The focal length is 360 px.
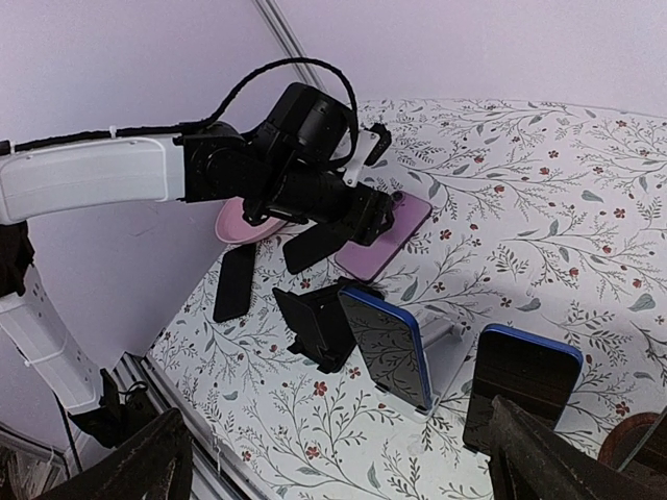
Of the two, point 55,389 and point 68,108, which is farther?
point 68,108

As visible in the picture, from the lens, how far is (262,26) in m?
0.67

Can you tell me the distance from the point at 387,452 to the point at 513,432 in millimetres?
282

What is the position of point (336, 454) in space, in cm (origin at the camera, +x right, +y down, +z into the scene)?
(0.1, 22.0, 33.4)

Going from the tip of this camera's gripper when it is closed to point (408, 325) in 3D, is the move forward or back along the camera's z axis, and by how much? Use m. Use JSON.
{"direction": "forward", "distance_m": 0.138}

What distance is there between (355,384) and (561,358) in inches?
9.80

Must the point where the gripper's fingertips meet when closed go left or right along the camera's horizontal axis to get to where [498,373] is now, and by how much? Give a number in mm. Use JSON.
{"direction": "right", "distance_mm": 108}

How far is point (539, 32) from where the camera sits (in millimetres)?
421

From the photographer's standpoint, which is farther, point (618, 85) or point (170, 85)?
point (170, 85)

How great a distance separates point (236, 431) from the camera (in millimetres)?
402

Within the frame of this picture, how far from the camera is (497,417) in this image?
0.293 feet

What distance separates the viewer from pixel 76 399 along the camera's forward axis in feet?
1.04

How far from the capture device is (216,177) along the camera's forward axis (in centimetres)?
27.8

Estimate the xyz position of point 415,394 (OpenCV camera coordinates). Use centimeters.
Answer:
(7.2, 13.2, 29.7)

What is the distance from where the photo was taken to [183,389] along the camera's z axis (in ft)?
1.59

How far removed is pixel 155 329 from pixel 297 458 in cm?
45.9

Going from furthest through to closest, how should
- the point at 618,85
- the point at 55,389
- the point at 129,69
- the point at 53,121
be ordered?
the point at 129,69
the point at 53,121
the point at 618,85
the point at 55,389

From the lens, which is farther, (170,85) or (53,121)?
(170,85)

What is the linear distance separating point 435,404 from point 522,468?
0.872ft

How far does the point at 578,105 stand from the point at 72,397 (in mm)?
851

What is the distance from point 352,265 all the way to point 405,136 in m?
0.28

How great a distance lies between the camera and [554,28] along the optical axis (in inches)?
15.69

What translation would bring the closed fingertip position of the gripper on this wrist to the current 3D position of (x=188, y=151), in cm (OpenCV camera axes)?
(-11.9, -12.9, 16.7)

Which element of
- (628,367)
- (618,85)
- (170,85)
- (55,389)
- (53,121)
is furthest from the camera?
(170,85)

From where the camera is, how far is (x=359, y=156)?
15.85 inches

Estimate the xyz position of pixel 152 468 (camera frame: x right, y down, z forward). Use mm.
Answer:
(-47, 57, 71)

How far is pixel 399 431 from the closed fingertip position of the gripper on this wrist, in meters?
0.27
